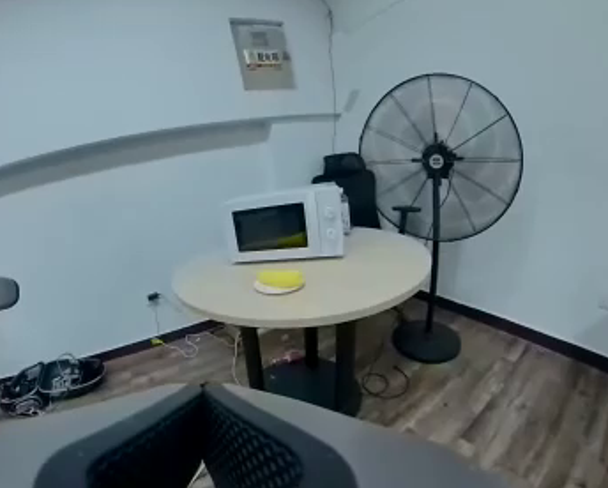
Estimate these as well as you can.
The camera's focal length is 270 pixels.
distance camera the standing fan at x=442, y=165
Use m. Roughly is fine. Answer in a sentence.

The distance from the camera to the standing fan at x=442, y=165 is 1.3 meters.

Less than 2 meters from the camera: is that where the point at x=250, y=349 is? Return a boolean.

True

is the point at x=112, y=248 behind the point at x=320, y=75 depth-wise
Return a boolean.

False

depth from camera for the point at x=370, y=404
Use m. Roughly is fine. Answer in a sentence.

The range from the camera to the point at x=370, y=404 is 1.2 meters.

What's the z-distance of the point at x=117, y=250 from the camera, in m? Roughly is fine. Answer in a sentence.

The range from the camera to the point at x=117, y=250 is 1.4 meters.

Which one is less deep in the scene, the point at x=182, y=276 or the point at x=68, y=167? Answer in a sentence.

In the comparison between the point at x=182, y=276 and the point at x=68, y=167, the closer to the camera is the point at x=182, y=276.

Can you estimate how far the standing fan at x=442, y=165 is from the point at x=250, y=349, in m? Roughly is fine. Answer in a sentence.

The real-world distance between the point at x=250, y=349 and the standing fan at x=442, y=165 is approximately 1.2 meters.

